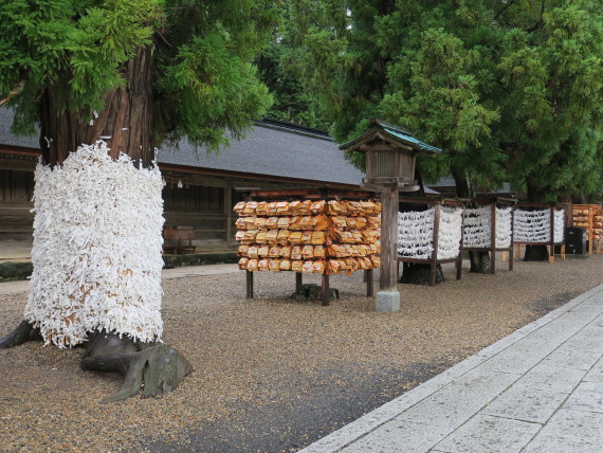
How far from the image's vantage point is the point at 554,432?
3.58m

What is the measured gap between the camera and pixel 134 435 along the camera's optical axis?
362 cm

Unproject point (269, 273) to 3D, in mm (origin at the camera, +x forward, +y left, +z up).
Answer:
(15255, 867, -1263)

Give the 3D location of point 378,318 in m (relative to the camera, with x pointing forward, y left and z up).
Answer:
(8.02, -1.08, -1.29)

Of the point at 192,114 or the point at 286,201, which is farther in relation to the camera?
the point at 286,201

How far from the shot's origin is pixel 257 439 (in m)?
3.63

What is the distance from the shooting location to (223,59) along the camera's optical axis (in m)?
5.23

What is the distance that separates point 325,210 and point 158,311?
13.5ft

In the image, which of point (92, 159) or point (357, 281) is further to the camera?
point (357, 281)

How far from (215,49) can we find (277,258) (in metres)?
4.67

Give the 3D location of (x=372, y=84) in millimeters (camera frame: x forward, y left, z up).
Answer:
(11940, -1502, 2993)

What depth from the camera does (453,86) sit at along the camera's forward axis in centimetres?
1021

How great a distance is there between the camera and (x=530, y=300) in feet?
33.3

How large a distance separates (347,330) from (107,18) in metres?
4.66

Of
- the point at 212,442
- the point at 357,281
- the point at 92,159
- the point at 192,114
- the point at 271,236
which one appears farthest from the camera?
the point at 357,281

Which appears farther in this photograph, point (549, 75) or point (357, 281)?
point (357, 281)

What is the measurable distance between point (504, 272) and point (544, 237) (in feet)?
13.5

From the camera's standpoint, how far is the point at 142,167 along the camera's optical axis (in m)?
5.30

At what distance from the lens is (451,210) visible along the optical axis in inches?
484

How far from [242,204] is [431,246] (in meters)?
4.06

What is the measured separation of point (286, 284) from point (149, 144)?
7.39 metres

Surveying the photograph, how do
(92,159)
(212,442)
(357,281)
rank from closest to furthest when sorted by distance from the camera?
(212,442)
(92,159)
(357,281)

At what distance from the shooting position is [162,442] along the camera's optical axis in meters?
3.53
